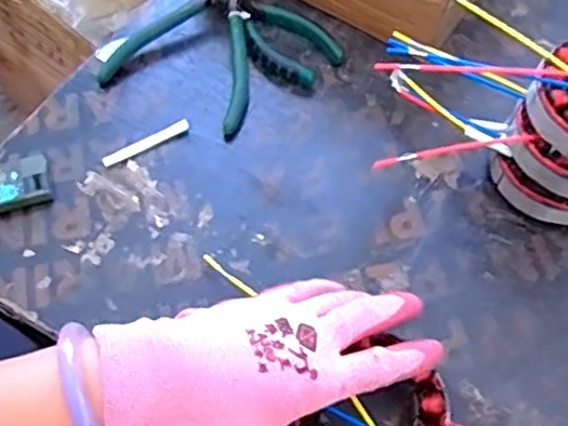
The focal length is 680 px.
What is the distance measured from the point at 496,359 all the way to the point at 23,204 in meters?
0.324

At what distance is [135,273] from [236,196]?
88mm

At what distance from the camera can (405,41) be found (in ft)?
1.502

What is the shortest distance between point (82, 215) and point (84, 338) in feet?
0.527

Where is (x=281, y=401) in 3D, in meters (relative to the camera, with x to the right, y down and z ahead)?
(-0.001, 0.090, 0.325)

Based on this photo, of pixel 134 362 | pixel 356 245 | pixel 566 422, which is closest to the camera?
pixel 134 362

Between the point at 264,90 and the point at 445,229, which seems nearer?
the point at 445,229

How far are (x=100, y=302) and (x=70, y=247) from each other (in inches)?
1.78

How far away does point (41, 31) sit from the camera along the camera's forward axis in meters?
0.954

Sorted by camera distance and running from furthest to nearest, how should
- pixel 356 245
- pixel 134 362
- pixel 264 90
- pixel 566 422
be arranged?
pixel 264 90, pixel 356 245, pixel 566 422, pixel 134 362

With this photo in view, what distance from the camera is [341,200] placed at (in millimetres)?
476

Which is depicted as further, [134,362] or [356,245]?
[356,245]

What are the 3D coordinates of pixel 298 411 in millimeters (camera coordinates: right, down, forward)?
(7, 97, 332)

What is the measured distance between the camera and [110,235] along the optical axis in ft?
1.495

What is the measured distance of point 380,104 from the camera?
20.36 inches

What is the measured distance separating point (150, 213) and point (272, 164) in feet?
0.309

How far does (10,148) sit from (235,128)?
16.2 cm

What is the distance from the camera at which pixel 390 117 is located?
512 millimetres

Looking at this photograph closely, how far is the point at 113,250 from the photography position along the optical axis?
1.477 feet

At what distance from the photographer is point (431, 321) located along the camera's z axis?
16.88 inches

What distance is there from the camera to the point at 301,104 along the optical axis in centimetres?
51.5

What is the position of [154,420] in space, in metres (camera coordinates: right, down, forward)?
(-0.058, 0.093, 0.302)
